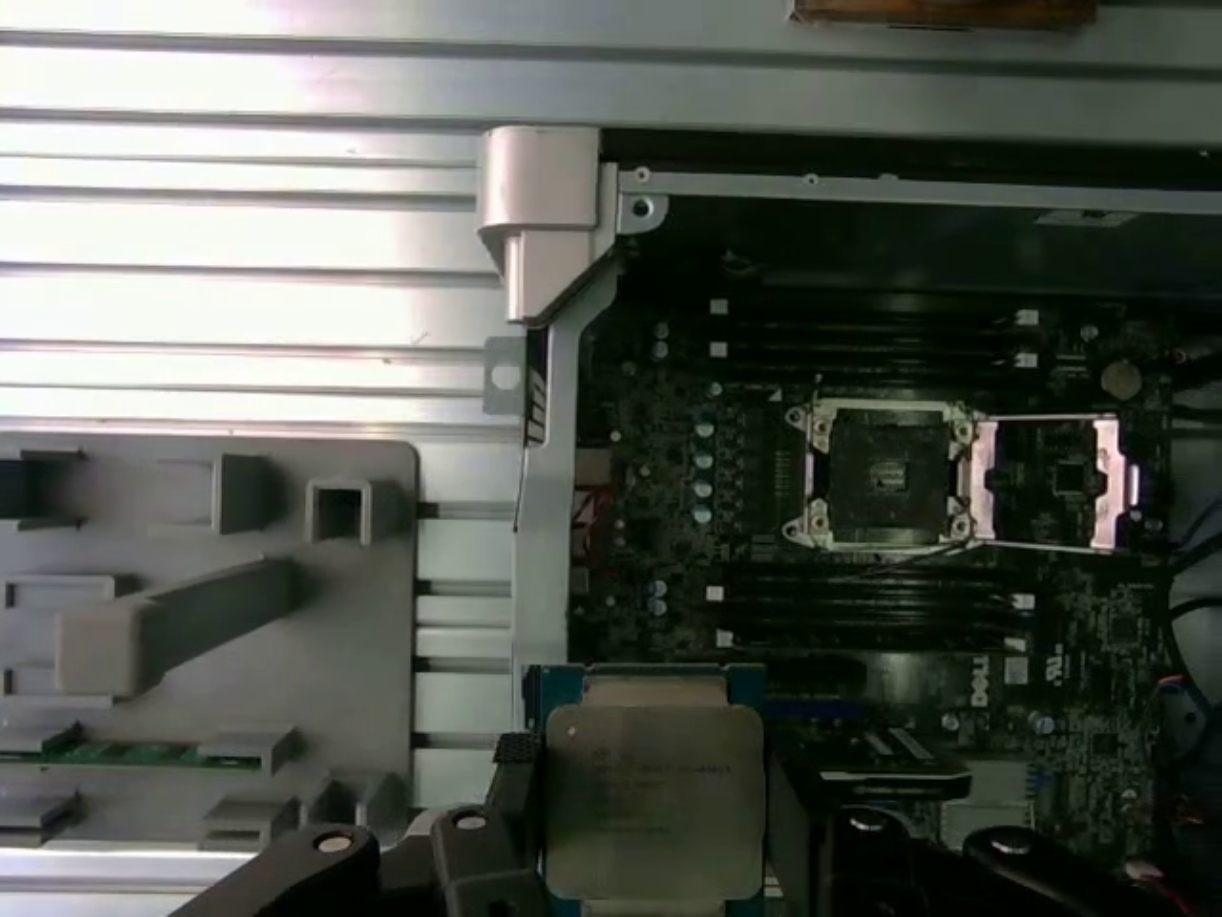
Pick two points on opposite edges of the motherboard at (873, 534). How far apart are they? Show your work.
Physical span ≈ 21.5 cm
Opposite edges: (857, 753), (892, 292)
Span in pixels = √((892 - 857)² + (753 - 292)²) = 462 px
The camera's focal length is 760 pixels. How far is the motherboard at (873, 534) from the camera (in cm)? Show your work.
Distance from the camera = focal length × physical span / span in pixels = 760 × 21.5 / 462 = 35.4 cm
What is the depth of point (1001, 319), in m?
0.366
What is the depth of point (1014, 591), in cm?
37.0
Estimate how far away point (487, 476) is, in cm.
39.3
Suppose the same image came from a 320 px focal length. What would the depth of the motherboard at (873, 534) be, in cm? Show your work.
Distance from the camera = focal length × physical span / span in pixels = 320 × 21.5 / 462 = 14.9 cm
